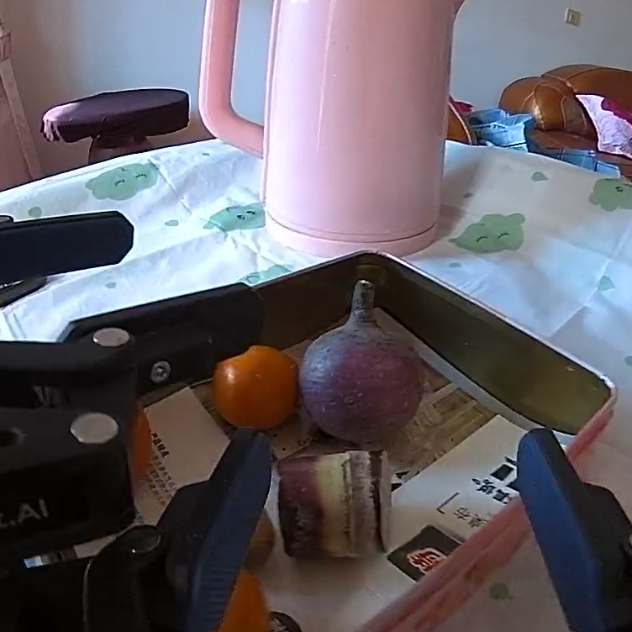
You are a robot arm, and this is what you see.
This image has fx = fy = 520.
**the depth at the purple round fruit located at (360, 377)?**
18.7 cm

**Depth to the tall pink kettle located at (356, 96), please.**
31.4 cm

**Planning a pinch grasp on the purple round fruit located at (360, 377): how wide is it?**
4.7 cm

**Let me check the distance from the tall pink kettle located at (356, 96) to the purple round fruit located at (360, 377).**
20.5 cm

